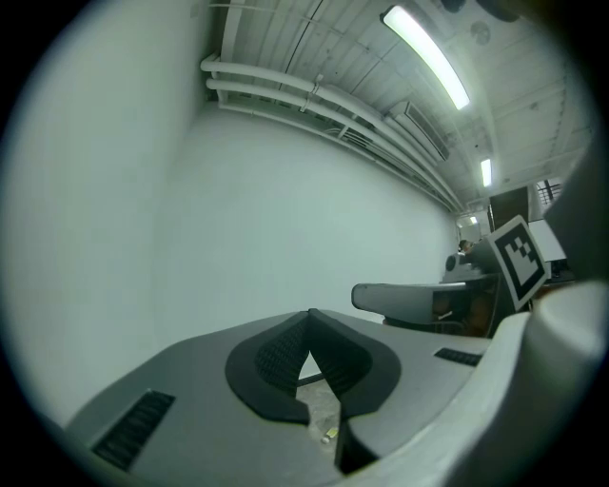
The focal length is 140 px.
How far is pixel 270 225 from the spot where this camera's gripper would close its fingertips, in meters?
0.924

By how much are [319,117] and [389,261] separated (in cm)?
179.2

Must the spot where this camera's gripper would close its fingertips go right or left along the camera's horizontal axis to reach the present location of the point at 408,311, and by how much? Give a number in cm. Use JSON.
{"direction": "right", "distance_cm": 6.8}

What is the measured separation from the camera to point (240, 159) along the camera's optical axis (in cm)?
94.1

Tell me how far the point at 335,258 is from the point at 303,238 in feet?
1.077

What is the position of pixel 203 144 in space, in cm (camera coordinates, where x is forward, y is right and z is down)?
(82.9, -77.2, -75.6)

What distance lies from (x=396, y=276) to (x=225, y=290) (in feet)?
5.617

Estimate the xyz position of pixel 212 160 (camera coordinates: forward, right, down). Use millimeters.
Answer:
(856, -669, -605)

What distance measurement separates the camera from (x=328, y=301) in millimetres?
1099

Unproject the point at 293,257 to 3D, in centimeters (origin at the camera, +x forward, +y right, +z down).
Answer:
(102.8, -7.8, 10.5)

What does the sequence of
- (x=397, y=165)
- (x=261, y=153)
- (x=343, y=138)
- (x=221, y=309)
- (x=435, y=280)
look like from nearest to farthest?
1. (x=221, y=309)
2. (x=261, y=153)
3. (x=343, y=138)
4. (x=397, y=165)
5. (x=435, y=280)

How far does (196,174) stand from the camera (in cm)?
80.4

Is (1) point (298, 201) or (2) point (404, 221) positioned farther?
(2) point (404, 221)

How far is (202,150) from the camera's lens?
0.826m

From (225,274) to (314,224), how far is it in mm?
733

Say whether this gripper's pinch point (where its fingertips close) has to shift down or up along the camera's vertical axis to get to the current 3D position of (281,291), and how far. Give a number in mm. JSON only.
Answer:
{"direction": "down", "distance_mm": 287}

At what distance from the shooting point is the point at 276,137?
3.550ft

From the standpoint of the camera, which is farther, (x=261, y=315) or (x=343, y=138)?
(x=343, y=138)

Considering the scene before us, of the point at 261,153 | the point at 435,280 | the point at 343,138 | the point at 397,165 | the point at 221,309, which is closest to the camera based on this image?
the point at 221,309

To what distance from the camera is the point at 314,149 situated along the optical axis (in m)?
1.227

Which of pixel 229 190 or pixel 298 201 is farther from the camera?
pixel 298 201

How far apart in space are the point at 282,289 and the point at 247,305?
25.5cm

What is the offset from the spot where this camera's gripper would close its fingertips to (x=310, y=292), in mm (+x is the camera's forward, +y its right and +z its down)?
(937, 40, 323)

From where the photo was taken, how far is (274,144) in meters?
1.068

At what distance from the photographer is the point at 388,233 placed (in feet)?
4.955

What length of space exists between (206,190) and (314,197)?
0.812 metres

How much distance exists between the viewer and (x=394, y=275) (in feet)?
4.844
